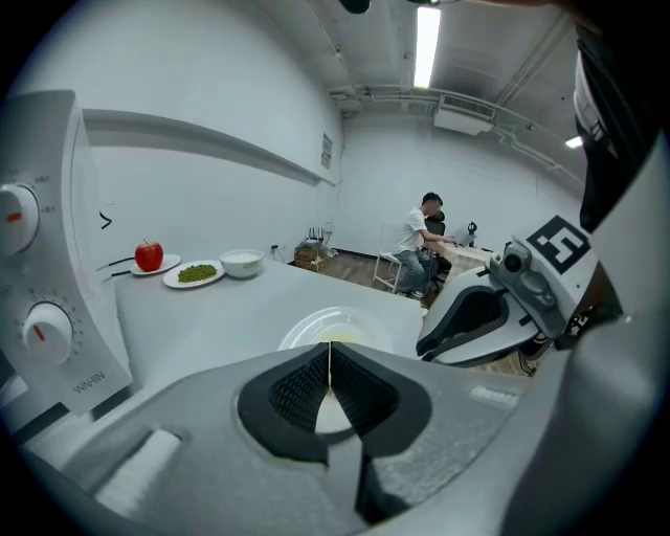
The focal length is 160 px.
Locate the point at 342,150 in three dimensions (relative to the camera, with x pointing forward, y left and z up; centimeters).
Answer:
(281.3, -24.8, 237.3)

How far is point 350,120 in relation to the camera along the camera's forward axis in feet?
8.415

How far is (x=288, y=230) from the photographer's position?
7.119 feet

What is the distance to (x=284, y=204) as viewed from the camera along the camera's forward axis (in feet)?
6.380

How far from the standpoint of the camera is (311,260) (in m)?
2.362

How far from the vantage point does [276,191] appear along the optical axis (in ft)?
5.777

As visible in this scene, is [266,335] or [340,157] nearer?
[266,335]

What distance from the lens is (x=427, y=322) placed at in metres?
0.125

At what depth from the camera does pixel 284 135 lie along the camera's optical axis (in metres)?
1.400

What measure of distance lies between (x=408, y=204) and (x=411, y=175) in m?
0.569

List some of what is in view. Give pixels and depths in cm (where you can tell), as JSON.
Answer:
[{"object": "white bowl", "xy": [241, 262]}, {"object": "person", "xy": [411, 228], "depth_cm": 168.5}, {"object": "red apple", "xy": [148, 255]}, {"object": "plate", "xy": [337, 325], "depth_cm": 21.8}]

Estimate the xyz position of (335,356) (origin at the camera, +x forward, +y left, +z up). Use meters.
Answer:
(0.096, -0.003, -0.060)

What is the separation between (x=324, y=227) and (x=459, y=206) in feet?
8.784

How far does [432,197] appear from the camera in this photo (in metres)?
1.567

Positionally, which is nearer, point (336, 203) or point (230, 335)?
point (230, 335)

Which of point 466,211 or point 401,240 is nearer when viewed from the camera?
point 401,240

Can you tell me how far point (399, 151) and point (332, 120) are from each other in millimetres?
1356

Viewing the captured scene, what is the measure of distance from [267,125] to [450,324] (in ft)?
6.179
